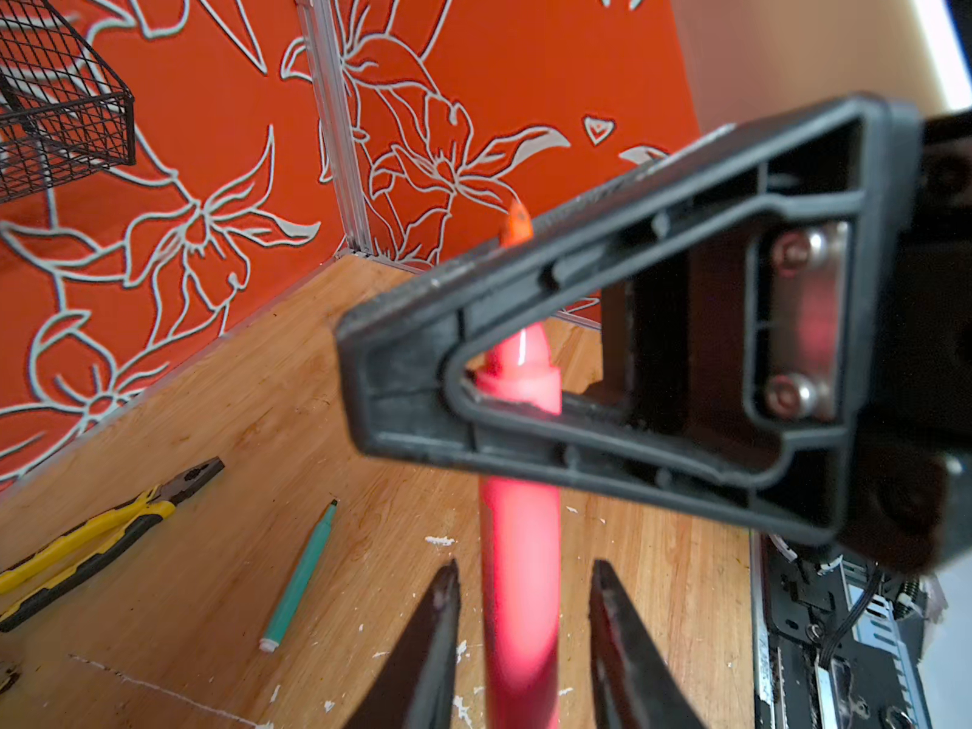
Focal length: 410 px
(1) If you ran a tape measure from the lens to each object, which of the pink-red marker pen located at (x=520, y=537) or the green marker pen located at (x=300, y=569) would give the smaller reading?
a: the green marker pen b: the pink-red marker pen
Solution: b
(2) Which half, bottom or top, does the green marker pen located at (x=300, y=569) occupy after the frame is given a three-quarter turn clockwise?
a: top b: bottom
Solution: b
(3) From the camera's perspective, is 'to the right of the pink-red marker pen located at (x=520, y=537)' a wrong description of where the green marker pen located at (x=300, y=569) is?
a: no b: yes
Solution: b
